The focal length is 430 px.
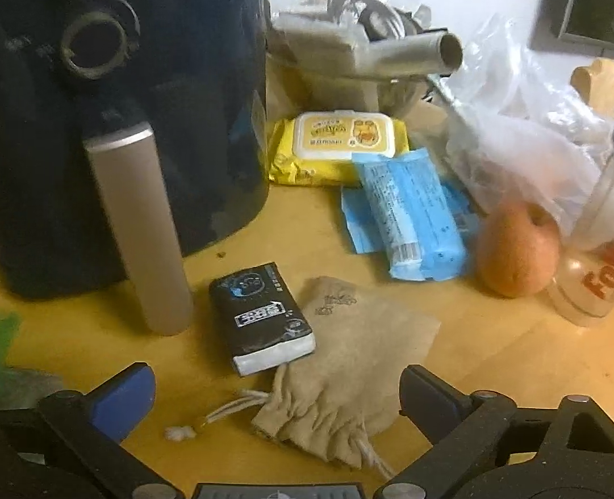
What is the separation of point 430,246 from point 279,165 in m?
0.153

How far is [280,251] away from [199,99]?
0.140 m

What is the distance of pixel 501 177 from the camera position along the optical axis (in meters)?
0.347

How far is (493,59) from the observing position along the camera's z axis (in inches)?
14.21

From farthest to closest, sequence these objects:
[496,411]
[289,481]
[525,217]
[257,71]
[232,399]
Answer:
[525,217], [257,71], [232,399], [289,481], [496,411]

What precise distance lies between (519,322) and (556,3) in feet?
3.179

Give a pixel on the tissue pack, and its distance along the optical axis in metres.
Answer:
[260, 317], 0.240 metres

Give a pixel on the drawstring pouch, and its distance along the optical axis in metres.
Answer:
[341,365], 0.246 metres

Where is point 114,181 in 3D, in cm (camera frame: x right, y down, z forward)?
(-8.7, -3.2, 17.7)

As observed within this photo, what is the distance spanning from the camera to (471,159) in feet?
1.199

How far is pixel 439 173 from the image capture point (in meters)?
0.389

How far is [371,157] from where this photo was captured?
0.353m

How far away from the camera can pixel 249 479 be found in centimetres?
20.7

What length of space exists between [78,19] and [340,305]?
22.7 cm

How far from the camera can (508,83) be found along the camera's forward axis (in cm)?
36.5

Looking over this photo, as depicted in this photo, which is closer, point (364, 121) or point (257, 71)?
point (257, 71)

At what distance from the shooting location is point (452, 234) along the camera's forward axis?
320 millimetres

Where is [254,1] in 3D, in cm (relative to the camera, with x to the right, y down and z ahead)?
(-2.9, -15.2, 22.5)

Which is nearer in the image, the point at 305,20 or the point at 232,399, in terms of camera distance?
the point at 232,399
